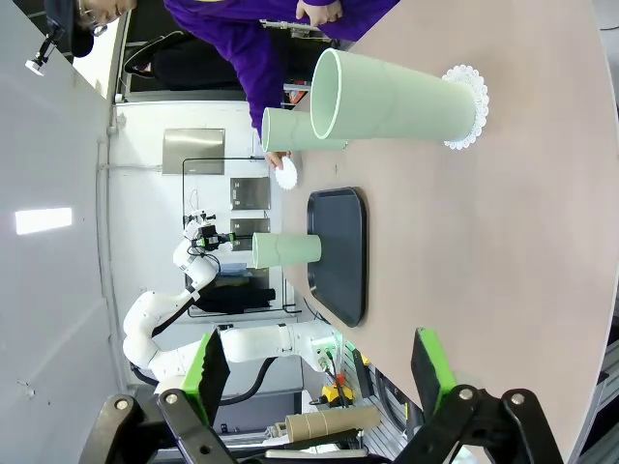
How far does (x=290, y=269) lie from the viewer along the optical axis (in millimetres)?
1195

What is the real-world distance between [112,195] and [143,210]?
47.3cm

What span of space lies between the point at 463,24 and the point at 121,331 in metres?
4.852

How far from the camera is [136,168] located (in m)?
4.038

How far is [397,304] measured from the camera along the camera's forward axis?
51.0 cm

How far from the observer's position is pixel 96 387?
10.257 ft

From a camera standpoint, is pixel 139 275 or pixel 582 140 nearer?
pixel 582 140

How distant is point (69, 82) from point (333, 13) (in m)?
3.217

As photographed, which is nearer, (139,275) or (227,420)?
(139,275)

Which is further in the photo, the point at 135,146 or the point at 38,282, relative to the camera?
the point at 135,146

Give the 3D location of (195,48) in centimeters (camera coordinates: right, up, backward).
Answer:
(-80.3, 130.2, -203.5)

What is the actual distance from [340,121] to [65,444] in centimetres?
335.5

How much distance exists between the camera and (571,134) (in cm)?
21.7

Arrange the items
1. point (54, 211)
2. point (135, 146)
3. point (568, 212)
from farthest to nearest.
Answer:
point (135, 146) > point (54, 211) > point (568, 212)

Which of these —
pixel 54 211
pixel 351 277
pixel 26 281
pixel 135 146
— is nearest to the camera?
pixel 351 277

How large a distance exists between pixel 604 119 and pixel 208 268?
1226 millimetres

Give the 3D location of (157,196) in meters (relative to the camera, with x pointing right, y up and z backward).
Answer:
(-2.003, 0.569, -4.143)

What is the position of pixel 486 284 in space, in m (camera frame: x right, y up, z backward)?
(0.174, -0.044, -0.327)

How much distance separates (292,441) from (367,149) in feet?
2.344

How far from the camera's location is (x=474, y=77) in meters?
0.317

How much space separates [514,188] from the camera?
0.939 feet

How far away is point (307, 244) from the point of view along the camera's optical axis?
832 mm

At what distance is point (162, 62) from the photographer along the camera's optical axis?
2038 mm
